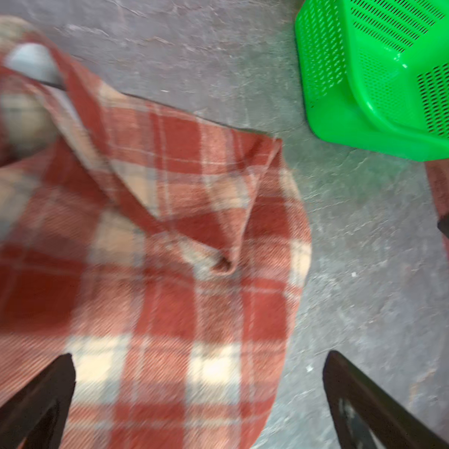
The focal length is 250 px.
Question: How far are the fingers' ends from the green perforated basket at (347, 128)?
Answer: 34.0 centimetres

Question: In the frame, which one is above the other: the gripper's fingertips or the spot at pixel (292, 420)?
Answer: the gripper's fingertips

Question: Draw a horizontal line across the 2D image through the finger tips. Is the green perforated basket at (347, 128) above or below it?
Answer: above

